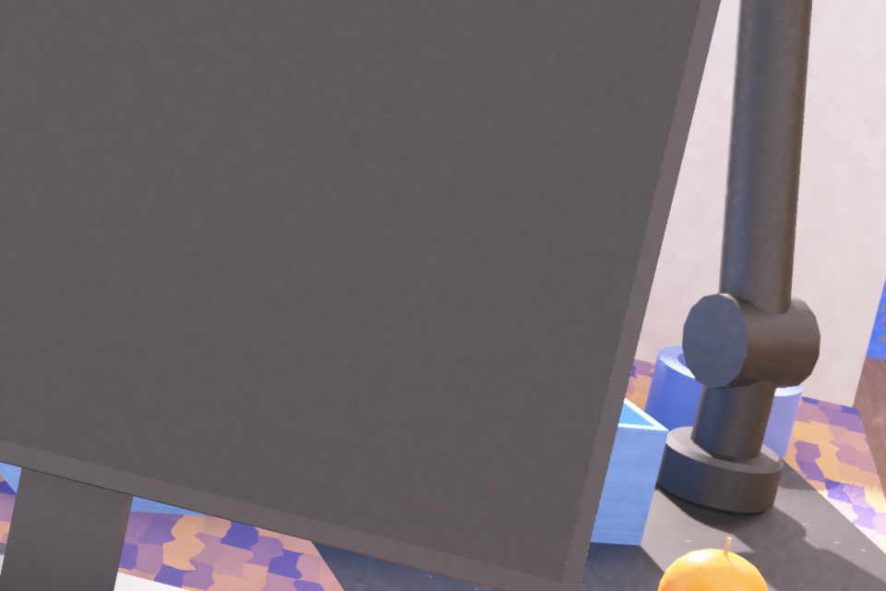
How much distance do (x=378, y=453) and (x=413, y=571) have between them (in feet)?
0.905

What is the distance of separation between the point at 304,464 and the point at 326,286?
0.092m

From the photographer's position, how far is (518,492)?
1.697 metres

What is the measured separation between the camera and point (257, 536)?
196.6cm

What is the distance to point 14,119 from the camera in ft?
5.547

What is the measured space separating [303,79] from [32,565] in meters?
0.292

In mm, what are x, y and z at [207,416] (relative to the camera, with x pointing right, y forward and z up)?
(-117, 1710, -60)

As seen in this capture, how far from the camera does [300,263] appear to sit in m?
1.687

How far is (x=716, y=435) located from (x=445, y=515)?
54.1cm

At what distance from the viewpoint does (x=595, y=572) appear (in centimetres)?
203.7

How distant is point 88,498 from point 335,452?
0.436ft

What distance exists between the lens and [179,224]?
1691 millimetres

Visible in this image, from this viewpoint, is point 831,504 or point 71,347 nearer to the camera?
point 71,347

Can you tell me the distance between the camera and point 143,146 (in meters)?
1.685

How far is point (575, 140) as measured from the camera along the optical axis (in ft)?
5.433

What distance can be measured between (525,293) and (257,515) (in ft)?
0.587

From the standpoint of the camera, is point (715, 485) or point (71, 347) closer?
point (71, 347)

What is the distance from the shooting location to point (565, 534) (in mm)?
1699

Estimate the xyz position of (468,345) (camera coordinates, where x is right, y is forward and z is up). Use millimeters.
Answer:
(12, 1685, -25)

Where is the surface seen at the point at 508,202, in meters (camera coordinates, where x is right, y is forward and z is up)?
(0.032, 1.667, 0.045)
